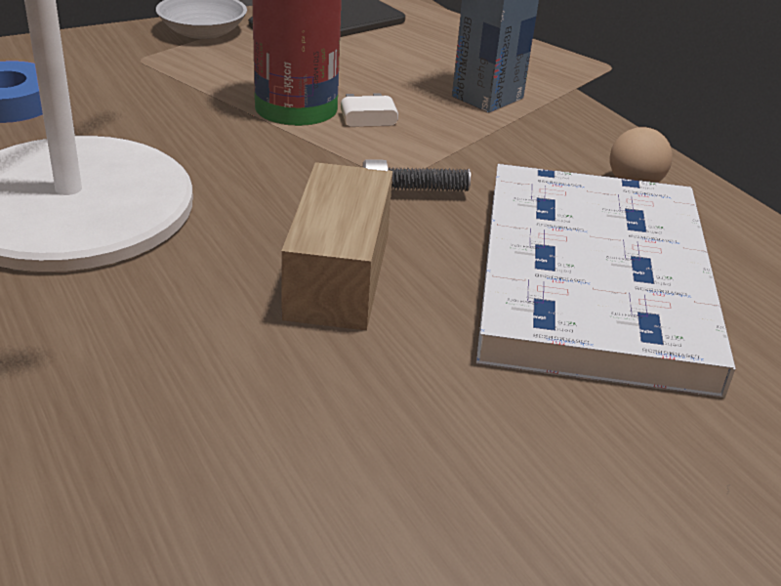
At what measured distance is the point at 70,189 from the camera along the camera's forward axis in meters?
0.604

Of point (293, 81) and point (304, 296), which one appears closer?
point (304, 296)

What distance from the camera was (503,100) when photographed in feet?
2.559

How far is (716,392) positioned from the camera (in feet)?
1.667

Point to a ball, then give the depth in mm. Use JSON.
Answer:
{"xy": [640, 155], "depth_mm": 659}

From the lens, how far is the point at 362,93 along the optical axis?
79.1 centimetres

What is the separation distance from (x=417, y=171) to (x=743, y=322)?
0.754 feet

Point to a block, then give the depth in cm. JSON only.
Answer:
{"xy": [336, 247], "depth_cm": 51.6}

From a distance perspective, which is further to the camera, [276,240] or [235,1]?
[235,1]

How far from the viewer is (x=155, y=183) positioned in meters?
0.625

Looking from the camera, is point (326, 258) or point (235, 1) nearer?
point (326, 258)

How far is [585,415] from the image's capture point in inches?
19.26

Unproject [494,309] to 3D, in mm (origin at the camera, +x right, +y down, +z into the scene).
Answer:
(57, 9, 523)

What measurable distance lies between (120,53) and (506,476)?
21.88 inches

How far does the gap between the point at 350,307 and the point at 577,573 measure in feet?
0.628

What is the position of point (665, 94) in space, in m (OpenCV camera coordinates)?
(0.704, -0.509, 2.465)

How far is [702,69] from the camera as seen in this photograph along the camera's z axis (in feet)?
8.584

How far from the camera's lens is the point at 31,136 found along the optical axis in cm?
69.6

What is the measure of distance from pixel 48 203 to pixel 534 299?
30.4 centimetres
